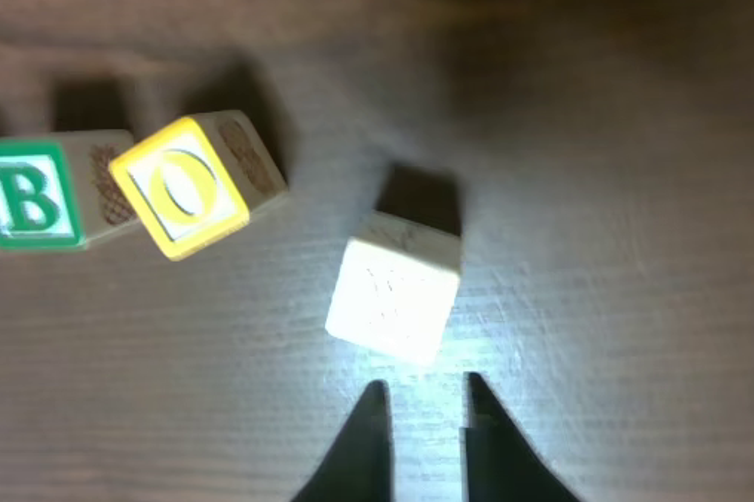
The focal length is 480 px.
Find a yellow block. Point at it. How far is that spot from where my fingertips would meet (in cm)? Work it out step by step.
Where the fingertips would meet: pixel (412, 418), depth ≈ 9.5 cm
Yellow block: pixel (169, 171), depth ≈ 12.6 cm
Ahead = object depth − fingertip depth = 12.6 − 9.5 = 3.1 cm
Right of the fingertips ≈ -6.4 cm
Down from the fingertips ≈ -5.3 cm
Straight-line distance = √(ahead² + right² + down²) = √(3.1² + (-6.4)² + (-5.3)²) = 8.9 cm
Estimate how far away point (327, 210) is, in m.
0.156
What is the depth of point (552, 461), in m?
0.175
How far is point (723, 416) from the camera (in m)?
0.162
